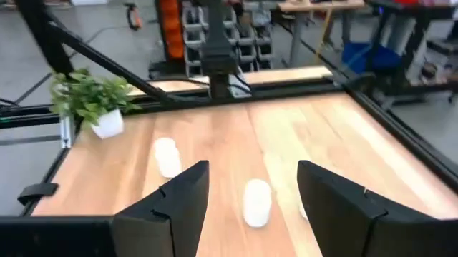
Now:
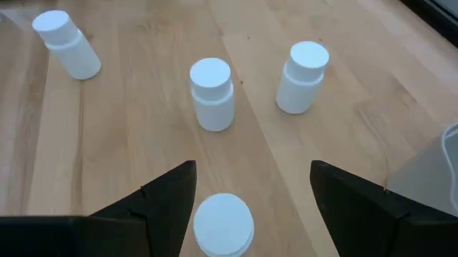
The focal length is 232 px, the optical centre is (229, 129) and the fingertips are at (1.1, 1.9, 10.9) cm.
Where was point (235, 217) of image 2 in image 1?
out of view
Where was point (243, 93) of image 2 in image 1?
[276, 200]
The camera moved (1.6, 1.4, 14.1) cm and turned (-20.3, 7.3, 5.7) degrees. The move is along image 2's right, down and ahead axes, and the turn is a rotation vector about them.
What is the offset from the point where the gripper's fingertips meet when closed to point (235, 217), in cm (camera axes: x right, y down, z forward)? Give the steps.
Match in image 1: out of view, so can't triangulate
Depth ≈ 13.7 cm
Right of the camera = (x - centre x) * depth / focal length = (235 - 229) * 13.7 / 232 = 0.4 cm
Down from the camera = (y - centre y) * depth / focal length = (217 - 129) * 13.7 / 232 = 5.2 cm
Offset = (right, down, depth) - fingertips = (0.4, 5.2, 13.7) - (1.1, 1.9, 10.9) = (-0.7, 3.3, 2.8) cm
Would the fingertips close on that exact spot? no
